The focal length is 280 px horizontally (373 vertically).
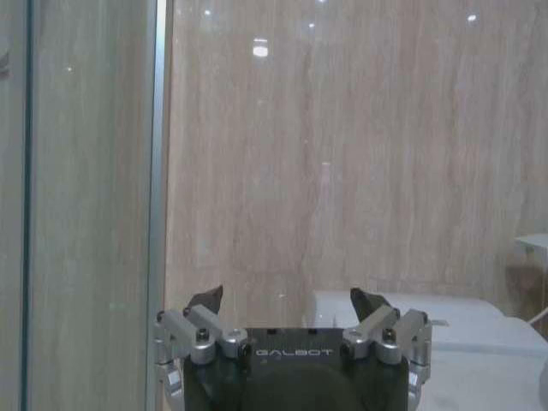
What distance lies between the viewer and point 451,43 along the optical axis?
747mm

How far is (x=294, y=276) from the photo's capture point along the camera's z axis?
0.717 meters

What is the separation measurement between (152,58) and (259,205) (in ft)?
1.208

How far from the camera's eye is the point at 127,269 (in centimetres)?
65.8

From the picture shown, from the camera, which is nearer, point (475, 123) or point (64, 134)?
point (64, 134)

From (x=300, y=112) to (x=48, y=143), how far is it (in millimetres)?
624

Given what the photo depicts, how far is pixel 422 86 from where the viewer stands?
0.743 metres

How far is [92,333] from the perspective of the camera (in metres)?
0.671

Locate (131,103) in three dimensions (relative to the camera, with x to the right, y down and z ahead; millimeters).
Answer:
(-356, -195, 677)

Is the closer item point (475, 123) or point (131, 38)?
point (131, 38)

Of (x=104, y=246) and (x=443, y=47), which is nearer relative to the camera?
(x=104, y=246)

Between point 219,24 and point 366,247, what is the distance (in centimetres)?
57.8

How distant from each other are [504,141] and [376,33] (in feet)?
1.356

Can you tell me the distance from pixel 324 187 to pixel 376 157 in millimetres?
153

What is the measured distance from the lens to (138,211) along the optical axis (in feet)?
2.145

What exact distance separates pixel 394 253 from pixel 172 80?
26.24 inches

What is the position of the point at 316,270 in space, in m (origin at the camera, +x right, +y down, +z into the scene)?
(0.103, 0.119, 0.723)

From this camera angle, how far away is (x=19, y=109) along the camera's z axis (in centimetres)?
66.7

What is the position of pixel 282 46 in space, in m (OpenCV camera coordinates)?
(0.016, -0.318, 0.722)

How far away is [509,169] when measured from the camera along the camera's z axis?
74.6cm

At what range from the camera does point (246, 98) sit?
0.717 metres
